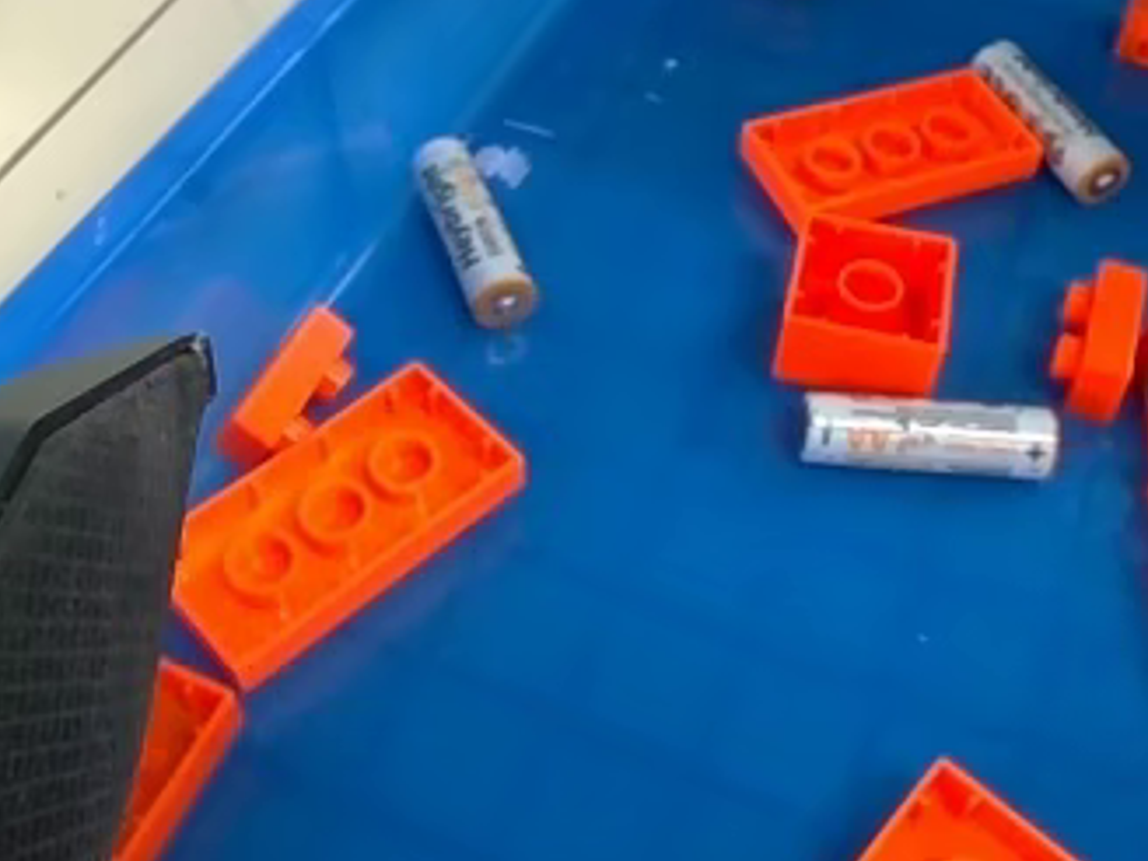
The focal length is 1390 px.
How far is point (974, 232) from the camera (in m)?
0.302
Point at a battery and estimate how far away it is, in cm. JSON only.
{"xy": [1086, 159], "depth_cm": 30.2}
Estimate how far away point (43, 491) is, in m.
0.074
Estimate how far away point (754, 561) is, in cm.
24.6
